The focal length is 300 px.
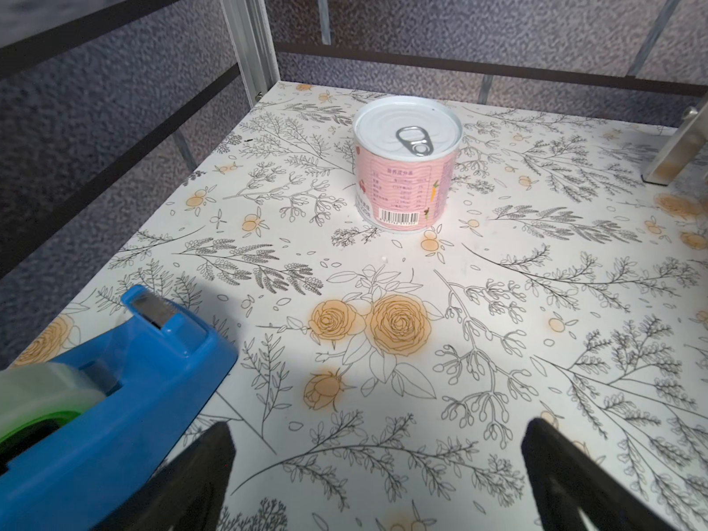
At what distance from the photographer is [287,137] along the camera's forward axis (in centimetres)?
31.1

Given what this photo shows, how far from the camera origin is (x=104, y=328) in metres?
0.19

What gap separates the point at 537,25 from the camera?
305 millimetres

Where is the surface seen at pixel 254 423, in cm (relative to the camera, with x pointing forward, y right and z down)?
(15.5, -4.9, 7.5)

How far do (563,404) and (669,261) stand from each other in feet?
0.48

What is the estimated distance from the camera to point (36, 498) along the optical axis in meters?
0.11

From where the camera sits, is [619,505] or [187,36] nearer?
[619,505]

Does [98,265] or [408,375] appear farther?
[98,265]

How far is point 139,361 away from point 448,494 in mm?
152

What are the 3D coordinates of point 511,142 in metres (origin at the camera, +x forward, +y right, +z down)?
(0.291, 0.161, -0.117)

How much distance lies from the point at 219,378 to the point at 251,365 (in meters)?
0.02

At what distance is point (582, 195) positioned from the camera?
24.1 cm

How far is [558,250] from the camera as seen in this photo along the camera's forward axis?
0.21 m

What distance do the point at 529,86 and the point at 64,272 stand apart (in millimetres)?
498

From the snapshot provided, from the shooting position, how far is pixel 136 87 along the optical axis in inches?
11.05

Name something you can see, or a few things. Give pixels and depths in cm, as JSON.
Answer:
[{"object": "blue tape dispenser", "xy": [97, 400], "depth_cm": 12.8}, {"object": "pink-and-white can", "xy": [406, 159], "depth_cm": 17.8}]

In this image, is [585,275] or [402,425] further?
[585,275]

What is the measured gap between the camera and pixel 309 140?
1.007ft
